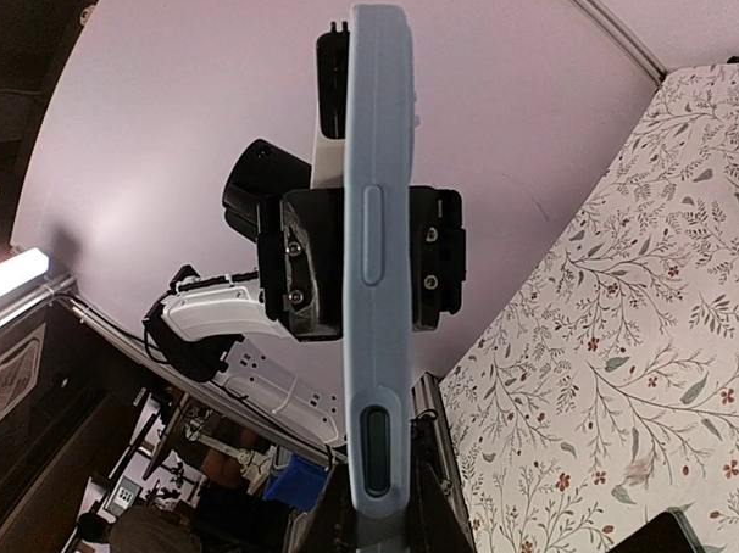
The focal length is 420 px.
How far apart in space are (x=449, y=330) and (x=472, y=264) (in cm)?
13.5

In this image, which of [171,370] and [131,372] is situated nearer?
[171,370]

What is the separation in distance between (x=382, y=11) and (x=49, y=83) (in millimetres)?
2845

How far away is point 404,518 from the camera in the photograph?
0.068 meters

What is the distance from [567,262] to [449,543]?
1.921 ft

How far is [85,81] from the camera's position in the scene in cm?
59.2

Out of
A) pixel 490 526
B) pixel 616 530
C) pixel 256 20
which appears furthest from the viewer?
pixel 256 20

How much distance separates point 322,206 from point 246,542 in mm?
3706

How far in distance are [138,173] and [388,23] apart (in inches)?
28.92

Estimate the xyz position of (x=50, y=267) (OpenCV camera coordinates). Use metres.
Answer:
(-0.640, -0.015, 0.666)

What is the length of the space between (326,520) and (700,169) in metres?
0.548

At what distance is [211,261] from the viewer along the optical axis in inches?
27.99

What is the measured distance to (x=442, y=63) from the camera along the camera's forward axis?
60.4 centimetres

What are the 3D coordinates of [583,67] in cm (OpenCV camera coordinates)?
(37.3, -36.4, 59.6)

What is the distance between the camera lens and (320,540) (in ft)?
0.201

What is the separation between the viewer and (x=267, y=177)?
261mm

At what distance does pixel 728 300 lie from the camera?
282mm

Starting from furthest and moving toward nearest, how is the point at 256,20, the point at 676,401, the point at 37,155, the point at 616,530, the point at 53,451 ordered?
the point at 53,451 > the point at 37,155 > the point at 256,20 > the point at 676,401 > the point at 616,530

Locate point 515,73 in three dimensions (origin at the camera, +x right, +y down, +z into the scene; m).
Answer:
(0.241, -0.337, 0.606)

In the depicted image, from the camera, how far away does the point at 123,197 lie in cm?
67.2

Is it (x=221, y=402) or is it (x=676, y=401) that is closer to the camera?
(x=676, y=401)

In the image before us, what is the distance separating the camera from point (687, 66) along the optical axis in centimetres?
49.9

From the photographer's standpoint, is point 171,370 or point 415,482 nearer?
point 415,482
